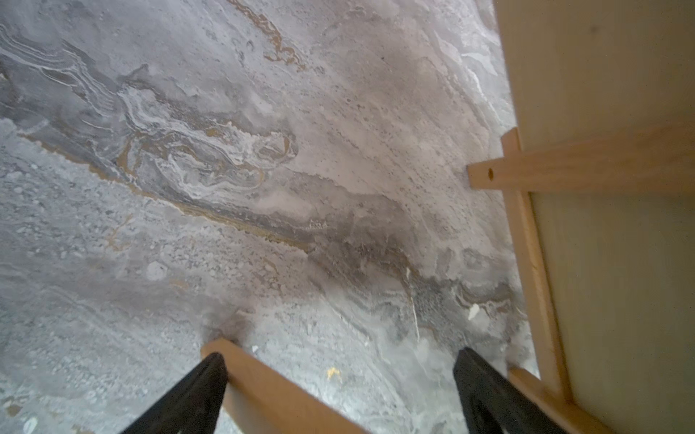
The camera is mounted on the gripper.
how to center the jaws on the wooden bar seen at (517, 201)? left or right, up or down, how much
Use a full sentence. For a straight-on approach to the wooden bar seen at (517, 201), shift the end effector 10.1 cm to the right and 3.5 cm up.
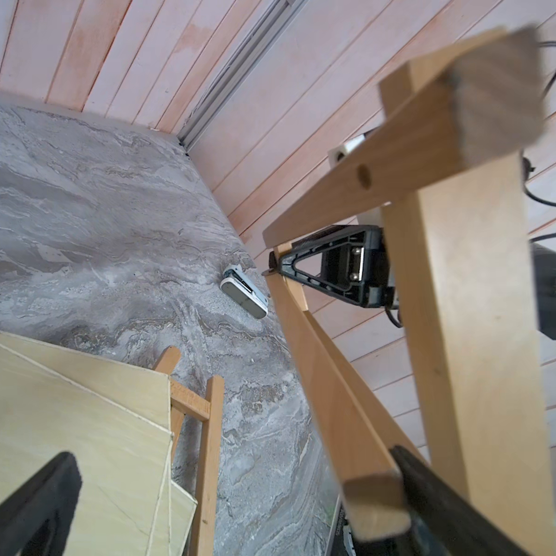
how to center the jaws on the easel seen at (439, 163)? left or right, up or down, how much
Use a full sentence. For a straight-on approach to the easel seen at (439, 163), shift the end effector 4.0 cm to the right and 8.1 cm up.
